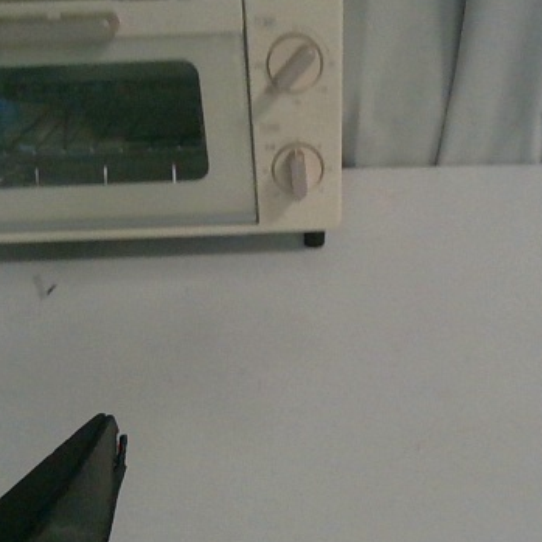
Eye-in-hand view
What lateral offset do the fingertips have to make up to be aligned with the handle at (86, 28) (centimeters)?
It's 15.7 cm left.
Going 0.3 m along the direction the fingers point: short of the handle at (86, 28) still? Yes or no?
yes
